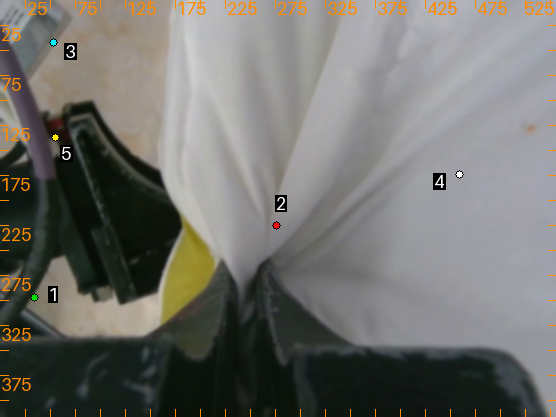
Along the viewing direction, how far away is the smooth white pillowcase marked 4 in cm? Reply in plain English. I'd estimate 22.3 centimeters.
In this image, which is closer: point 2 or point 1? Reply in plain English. Point 2 is closer to the camera.
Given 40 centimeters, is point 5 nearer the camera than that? Yes
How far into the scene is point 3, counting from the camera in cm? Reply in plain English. Point 3 sits about 17.0 centimeters away.
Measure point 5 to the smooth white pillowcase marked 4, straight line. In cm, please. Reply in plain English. Around 21.7 centimeters, point to point.
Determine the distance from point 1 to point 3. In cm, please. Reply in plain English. Around 37.6 centimeters.
